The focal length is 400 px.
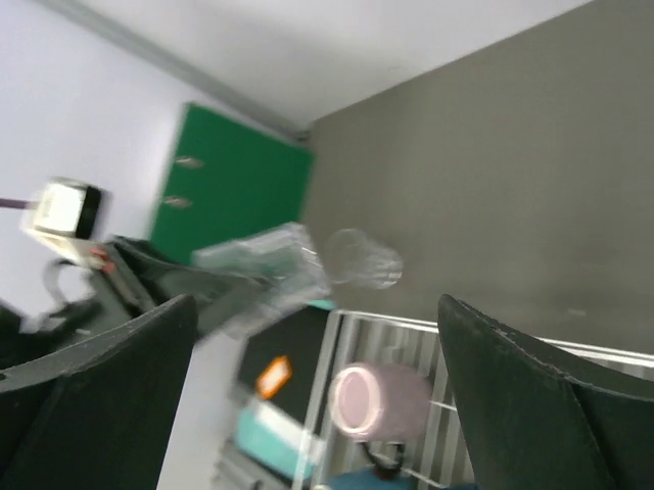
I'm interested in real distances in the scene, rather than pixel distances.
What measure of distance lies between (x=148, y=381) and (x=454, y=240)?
508 millimetres

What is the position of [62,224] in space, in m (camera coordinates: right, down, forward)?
(-0.187, -0.017, 0.281)

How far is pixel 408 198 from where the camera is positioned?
0.645 m

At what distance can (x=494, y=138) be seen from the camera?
0.555 metres

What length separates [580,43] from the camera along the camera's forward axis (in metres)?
0.499

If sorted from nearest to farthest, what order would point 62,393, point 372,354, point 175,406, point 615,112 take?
point 62,393, point 175,406, point 615,112, point 372,354

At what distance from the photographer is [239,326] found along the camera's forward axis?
30.8cm

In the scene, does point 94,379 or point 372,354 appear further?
point 372,354

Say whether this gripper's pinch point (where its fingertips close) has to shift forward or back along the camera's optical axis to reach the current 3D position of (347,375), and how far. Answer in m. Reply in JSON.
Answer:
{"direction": "forward", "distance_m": 0.315}

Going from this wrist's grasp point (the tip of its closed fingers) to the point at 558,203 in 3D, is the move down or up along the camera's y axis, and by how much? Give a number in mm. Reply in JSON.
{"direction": "up", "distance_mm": 73}

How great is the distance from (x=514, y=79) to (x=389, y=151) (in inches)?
8.84

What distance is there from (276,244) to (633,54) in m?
0.464

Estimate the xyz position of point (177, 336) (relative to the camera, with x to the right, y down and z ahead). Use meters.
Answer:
(-0.048, 0.028, 0.127)

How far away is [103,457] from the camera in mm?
85

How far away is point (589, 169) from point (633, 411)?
48.2 centimetres

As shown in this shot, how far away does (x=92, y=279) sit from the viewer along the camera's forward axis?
0.279 meters

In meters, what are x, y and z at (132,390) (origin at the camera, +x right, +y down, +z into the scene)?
(-0.048, 0.035, 0.097)

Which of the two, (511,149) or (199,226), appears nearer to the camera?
(511,149)

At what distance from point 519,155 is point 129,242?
471mm

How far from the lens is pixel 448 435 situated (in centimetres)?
48.3

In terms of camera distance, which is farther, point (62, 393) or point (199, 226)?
point (199, 226)

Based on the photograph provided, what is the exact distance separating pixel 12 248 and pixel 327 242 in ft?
1.741

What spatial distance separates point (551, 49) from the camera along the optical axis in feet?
1.728

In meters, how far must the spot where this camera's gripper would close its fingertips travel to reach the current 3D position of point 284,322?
0.652

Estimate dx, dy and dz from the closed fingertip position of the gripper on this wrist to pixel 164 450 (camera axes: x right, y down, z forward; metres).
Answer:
(-0.045, 0.040, -0.032)

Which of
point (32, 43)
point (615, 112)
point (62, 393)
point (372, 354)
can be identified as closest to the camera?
point (62, 393)

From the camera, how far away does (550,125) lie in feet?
1.641
